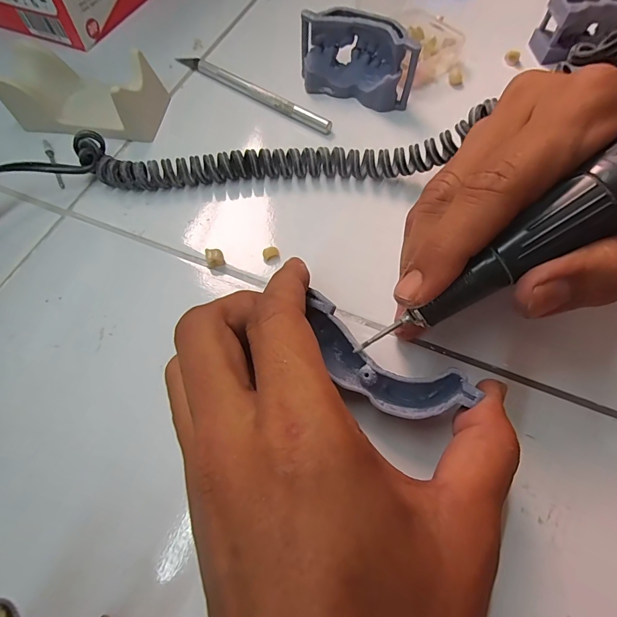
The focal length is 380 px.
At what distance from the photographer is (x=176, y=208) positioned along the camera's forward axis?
9.00 inches

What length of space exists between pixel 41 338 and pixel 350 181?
19.2 cm

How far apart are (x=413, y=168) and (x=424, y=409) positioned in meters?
0.140

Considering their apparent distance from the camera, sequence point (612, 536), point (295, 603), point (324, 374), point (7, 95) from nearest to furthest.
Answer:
point (295, 603), point (324, 374), point (612, 536), point (7, 95)

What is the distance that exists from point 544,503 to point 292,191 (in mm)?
202

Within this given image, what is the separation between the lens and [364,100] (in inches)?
10.58

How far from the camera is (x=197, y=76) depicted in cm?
28.5

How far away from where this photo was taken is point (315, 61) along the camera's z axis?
26.3cm

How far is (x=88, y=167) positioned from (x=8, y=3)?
0.573 ft

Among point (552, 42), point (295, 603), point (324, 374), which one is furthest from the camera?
point (552, 42)

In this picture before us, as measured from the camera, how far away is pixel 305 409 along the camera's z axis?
4.02 inches

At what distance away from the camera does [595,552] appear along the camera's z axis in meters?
0.150

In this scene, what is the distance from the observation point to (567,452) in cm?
16.7

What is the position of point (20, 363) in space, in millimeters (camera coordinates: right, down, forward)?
(-141, 27, 181)

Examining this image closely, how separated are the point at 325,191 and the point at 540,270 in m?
0.136

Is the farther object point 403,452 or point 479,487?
point 403,452

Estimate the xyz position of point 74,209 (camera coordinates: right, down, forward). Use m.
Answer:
(-0.141, -0.060, 0.227)

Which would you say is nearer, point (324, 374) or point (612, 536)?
point (324, 374)

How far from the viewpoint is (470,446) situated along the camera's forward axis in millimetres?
131

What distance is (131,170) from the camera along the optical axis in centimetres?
22.2

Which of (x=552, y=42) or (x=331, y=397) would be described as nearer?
(x=331, y=397)

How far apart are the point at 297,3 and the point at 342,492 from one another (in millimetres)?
399

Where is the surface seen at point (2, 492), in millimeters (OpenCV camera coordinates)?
(-124, 75, 148)
